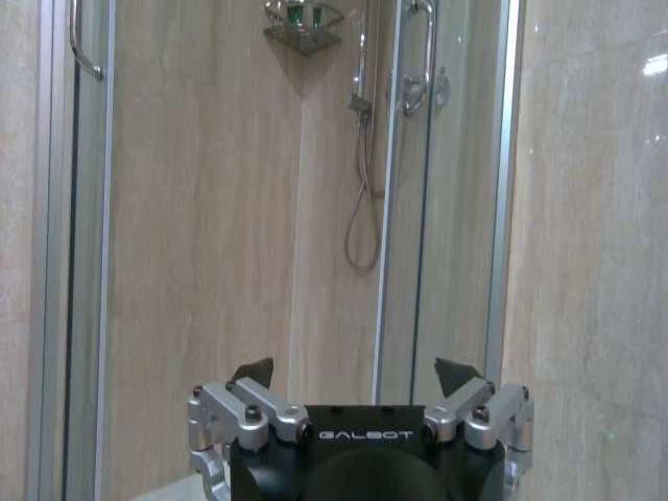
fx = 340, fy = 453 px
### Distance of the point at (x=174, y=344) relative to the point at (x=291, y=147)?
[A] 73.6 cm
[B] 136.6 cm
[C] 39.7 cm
A

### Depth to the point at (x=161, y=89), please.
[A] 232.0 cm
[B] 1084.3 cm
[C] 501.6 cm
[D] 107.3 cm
D

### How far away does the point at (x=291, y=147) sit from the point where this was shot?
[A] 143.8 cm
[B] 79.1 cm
A

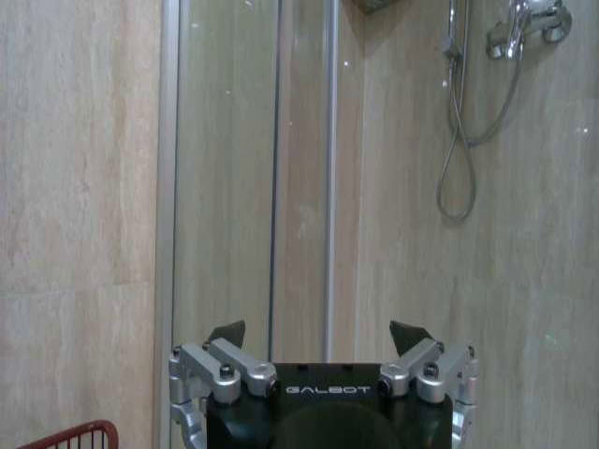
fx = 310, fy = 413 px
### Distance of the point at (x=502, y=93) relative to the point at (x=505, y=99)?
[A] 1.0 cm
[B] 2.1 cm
B

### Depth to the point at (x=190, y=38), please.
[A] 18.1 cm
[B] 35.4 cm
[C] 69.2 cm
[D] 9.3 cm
C

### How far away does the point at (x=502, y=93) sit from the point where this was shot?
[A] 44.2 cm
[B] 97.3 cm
B

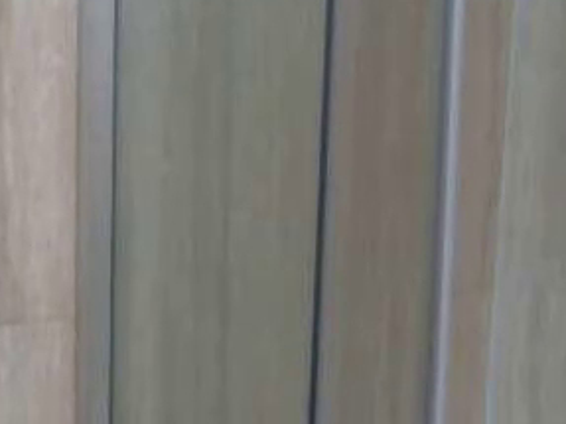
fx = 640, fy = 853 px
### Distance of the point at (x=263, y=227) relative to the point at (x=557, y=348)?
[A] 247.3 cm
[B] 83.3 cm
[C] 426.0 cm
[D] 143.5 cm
B

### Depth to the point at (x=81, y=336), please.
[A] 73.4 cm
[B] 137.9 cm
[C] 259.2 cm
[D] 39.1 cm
A

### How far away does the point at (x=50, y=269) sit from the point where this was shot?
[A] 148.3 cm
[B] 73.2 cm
B

